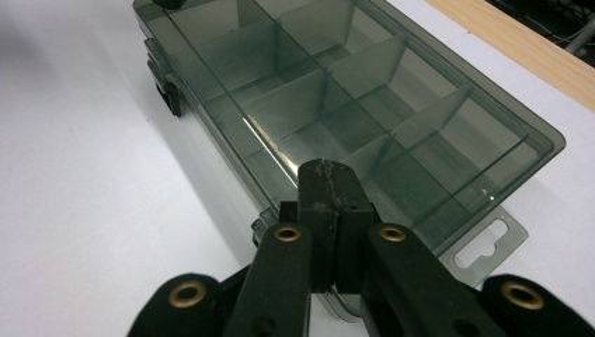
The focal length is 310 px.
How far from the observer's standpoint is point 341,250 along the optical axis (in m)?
0.078

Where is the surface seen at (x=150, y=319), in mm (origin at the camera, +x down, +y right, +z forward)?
(26, -25, 51)

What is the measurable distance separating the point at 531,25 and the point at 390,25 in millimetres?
1663

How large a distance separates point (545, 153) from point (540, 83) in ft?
0.413

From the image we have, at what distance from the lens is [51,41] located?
0.704 feet

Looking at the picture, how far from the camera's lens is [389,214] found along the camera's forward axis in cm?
16.2

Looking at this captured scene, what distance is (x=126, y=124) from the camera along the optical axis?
0.601 feet

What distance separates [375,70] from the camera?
0.189m

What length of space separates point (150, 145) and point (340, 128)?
11.0 centimetres

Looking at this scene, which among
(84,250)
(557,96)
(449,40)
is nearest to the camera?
(84,250)

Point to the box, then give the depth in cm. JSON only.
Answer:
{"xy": [337, 90], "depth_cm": 15.8}

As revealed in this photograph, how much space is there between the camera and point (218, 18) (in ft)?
0.675

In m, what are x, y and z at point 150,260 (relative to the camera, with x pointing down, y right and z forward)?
(0.044, -0.069, 0.144)

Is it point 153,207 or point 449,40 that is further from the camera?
point 449,40

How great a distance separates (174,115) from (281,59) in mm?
75

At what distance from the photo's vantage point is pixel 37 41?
0.214 meters

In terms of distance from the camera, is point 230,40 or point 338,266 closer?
point 338,266

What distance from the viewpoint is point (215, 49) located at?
167 millimetres
